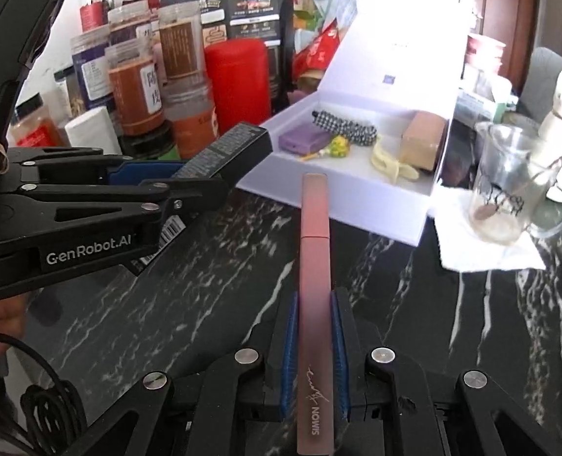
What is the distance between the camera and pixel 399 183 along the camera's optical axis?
13.70 inches

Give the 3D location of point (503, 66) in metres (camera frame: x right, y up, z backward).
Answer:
(2.699, 2.007, -2.562)

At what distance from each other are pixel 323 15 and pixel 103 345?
824mm

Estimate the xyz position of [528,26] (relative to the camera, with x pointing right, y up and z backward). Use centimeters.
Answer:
(285.1, 239.5, -202.5)

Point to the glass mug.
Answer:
(506, 192)

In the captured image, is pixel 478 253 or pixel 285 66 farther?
pixel 285 66

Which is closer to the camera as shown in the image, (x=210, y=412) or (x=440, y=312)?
(x=210, y=412)

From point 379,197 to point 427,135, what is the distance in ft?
0.434

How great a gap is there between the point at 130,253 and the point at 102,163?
0.080 meters

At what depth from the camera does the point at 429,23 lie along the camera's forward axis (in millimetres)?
416

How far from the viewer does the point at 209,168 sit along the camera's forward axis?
0.560ft

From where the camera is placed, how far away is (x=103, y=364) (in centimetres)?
20.7

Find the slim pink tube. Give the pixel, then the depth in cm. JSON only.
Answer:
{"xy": [314, 298], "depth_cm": 11.9}

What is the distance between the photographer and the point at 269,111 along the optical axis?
0.465m

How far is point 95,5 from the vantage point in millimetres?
290

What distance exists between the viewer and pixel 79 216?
87 mm

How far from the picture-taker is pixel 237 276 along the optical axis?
0.272 metres

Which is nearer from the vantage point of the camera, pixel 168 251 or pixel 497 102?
pixel 168 251

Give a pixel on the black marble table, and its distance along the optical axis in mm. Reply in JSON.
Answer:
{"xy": [419, 298], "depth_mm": 234}

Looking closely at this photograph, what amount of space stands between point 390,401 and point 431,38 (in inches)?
22.23
